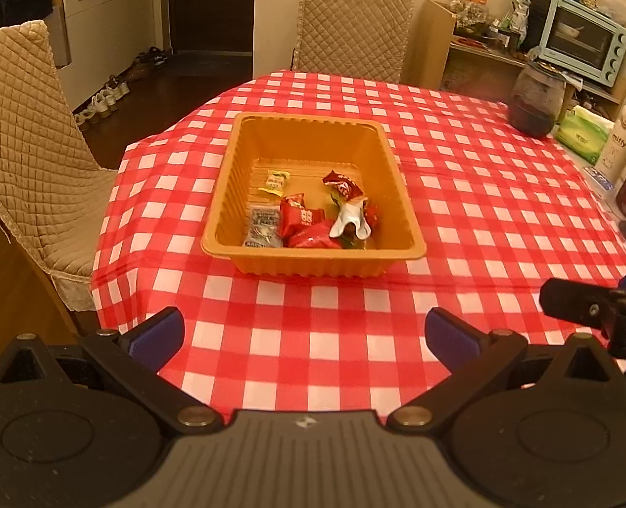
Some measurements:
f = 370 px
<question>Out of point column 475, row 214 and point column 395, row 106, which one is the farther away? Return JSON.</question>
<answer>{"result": "point column 395, row 106"}</answer>
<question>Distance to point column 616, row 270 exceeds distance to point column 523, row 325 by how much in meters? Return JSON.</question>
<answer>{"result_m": 0.074}</answer>
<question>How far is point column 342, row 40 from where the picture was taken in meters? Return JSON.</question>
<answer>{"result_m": 1.230}</answer>
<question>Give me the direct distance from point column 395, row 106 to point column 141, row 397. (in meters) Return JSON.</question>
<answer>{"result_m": 0.751}</answer>
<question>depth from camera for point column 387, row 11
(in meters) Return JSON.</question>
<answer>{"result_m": 1.146}</answer>
